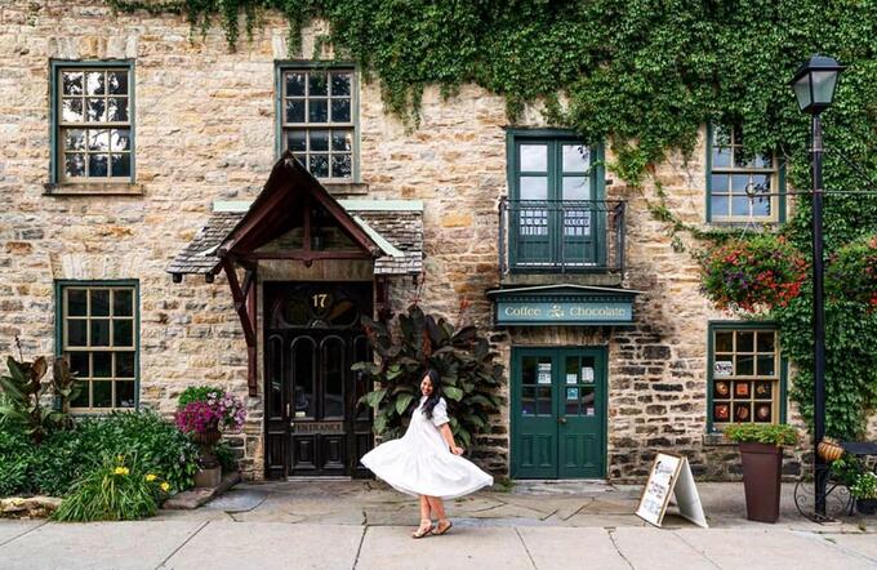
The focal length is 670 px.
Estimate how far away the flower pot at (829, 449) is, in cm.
734.8
